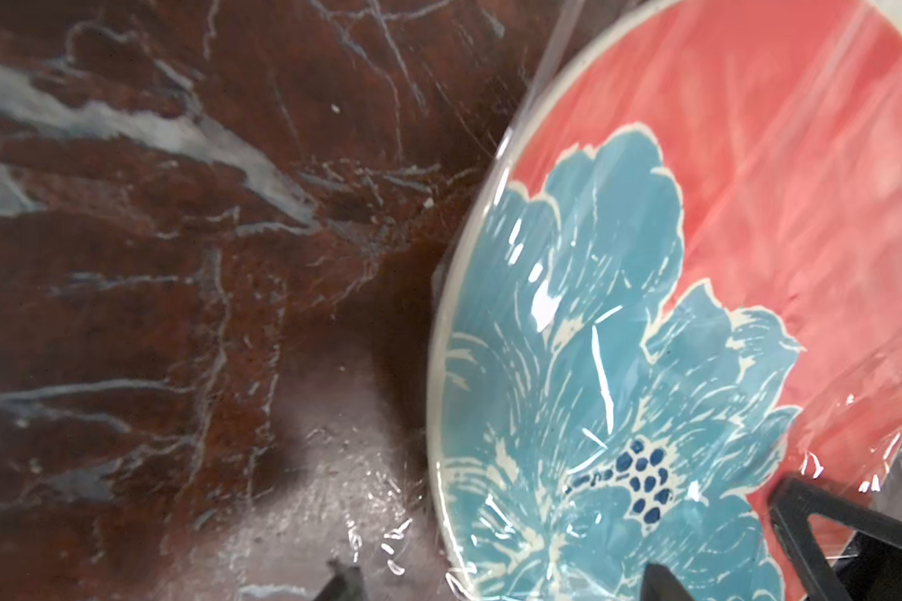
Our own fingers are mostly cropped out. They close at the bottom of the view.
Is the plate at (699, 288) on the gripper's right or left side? right
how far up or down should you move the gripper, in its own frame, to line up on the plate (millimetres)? up: 29
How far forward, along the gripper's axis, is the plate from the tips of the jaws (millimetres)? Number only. 81
